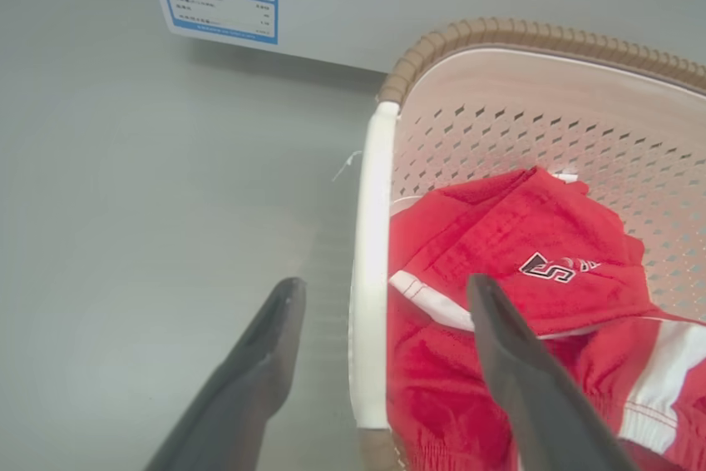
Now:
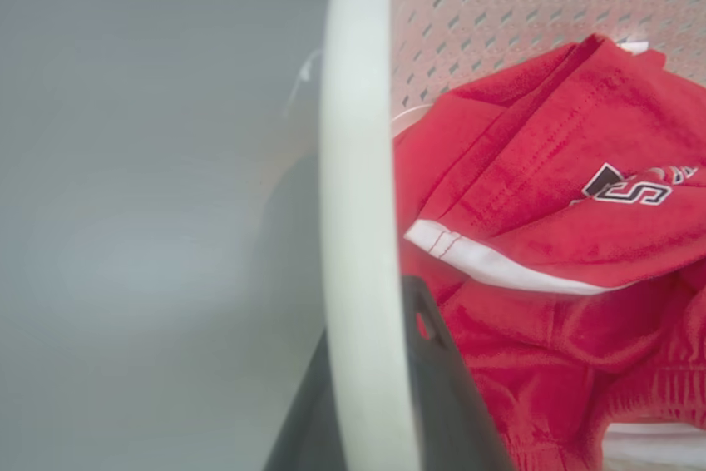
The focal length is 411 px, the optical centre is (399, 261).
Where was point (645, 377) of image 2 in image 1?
out of view
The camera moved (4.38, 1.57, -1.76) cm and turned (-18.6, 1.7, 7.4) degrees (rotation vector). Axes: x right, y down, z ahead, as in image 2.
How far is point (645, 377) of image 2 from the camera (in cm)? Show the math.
In image 1: out of view, so can't triangulate
Estimated depth ≈ 18.5 cm
